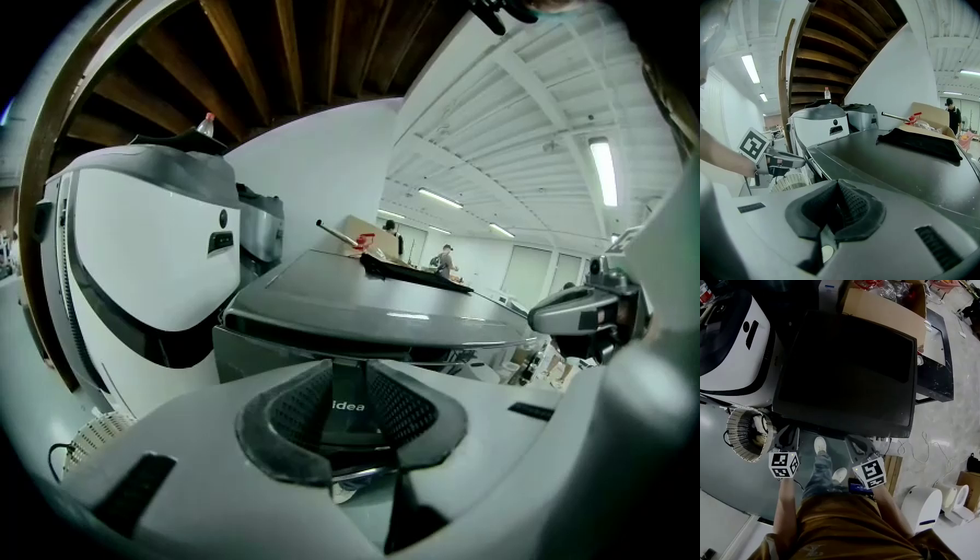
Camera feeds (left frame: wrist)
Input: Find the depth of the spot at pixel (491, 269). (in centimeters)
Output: about 438.7 cm
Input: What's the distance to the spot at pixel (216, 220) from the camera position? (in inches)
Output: about 13.4 in
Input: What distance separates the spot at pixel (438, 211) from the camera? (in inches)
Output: about 166.5 in
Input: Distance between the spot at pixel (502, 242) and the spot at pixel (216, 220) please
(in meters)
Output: about 6.495 m
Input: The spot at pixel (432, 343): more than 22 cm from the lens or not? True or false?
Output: false
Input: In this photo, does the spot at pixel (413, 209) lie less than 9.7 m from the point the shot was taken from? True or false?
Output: true
